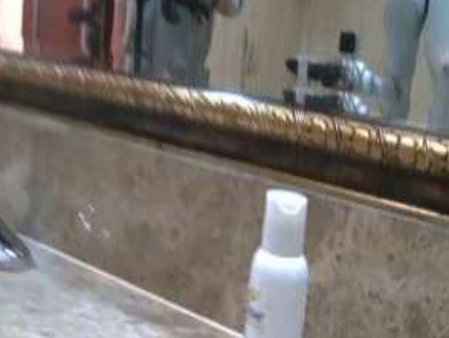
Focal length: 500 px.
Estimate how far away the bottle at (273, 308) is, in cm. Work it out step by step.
Real size ≈ 3.9 cm
Opposite edges: (246, 306), (306, 312)
Apparent size = √((306 − 246)² + (312 − 306)²) = 60 px
Distance from the camera = focal length × real size / apparent size = 500 × 3.9 / 60 = 32.5 cm
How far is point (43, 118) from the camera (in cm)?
63.1
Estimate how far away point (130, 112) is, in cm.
55.0
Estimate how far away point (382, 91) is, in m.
1.272
